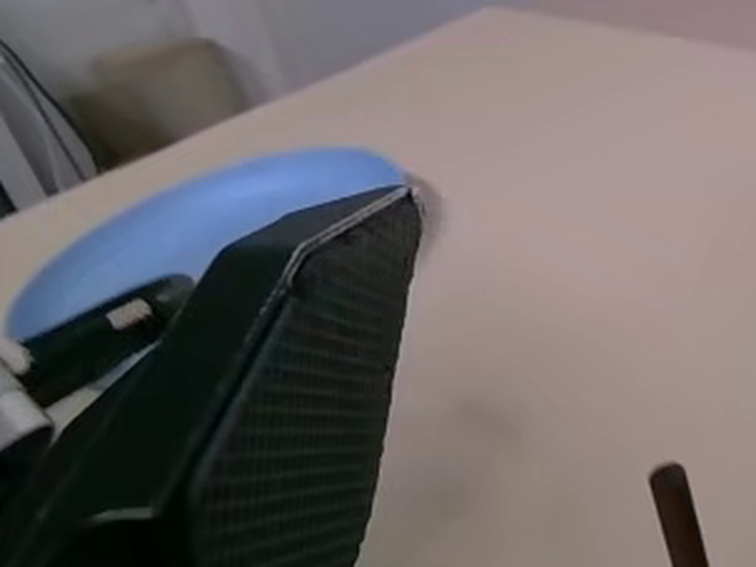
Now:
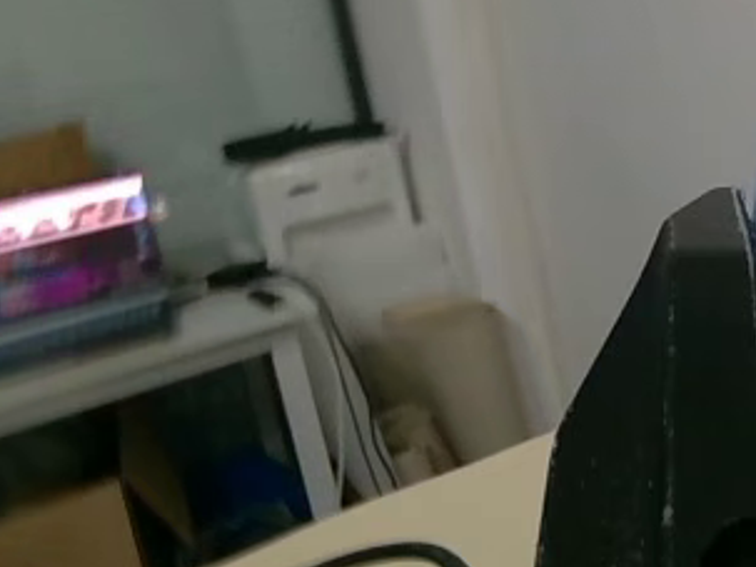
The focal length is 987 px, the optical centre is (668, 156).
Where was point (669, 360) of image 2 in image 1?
on the gripper
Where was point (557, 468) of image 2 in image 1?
on the gripper
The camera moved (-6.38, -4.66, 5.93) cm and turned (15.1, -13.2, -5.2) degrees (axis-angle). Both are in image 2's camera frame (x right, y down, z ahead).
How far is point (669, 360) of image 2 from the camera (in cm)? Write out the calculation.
Same point in image 1: it moves with the camera, so can't triangulate
Depth by eye ~ 6.8 cm
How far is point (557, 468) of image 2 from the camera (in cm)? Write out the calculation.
Same point in image 1: it moves with the camera, so can't triangulate
Depth by eye ~ 6.4 cm
